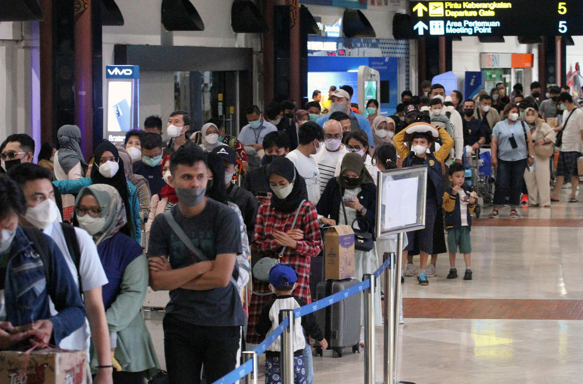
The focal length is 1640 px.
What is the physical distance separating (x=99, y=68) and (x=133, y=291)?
1915cm

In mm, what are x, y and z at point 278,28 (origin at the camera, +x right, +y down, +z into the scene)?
(-273, -3519, 35364)

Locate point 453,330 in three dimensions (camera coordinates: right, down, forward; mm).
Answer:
(1478, 1262, 14951)

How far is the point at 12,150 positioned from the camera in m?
13.6

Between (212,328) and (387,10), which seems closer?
(212,328)

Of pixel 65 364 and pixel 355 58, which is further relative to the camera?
pixel 355 58

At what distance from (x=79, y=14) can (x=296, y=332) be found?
16.3 m

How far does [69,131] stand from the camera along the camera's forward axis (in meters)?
15.8

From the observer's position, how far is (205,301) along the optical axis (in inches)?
318

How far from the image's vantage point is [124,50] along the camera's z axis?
30041mm

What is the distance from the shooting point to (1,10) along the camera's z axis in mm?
21082

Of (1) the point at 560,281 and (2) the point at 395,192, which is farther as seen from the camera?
(1) the point at 560,281

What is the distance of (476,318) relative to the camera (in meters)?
15.8

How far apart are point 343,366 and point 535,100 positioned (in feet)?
93.6

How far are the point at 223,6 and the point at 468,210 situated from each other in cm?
1641

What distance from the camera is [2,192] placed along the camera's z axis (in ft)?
19.1

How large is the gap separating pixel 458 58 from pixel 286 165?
41.2 m

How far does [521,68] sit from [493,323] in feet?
147

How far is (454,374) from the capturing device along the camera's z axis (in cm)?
1251

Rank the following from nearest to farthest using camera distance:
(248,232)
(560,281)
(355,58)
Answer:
(248,232)
(560,281)
(355,58)

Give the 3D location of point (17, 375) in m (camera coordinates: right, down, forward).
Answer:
(-0.96, 0.64, 5.77)

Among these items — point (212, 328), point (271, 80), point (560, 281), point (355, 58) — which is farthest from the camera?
point (355, 58)

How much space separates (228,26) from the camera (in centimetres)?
3511
